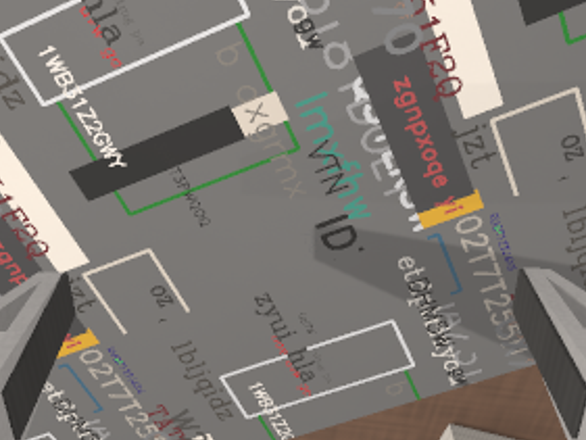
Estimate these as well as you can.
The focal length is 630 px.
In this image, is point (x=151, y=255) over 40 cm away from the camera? No.
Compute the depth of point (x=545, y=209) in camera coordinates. 14.8 cm.
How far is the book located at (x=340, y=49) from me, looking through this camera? 12.6 cm.
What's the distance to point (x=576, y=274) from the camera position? 15.9 cm.
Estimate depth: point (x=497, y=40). 12.6 cm.
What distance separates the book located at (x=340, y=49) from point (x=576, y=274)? 8.3 cm.
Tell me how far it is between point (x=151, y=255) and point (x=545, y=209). 9.4 cm.
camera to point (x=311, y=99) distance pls 13.2 cm.
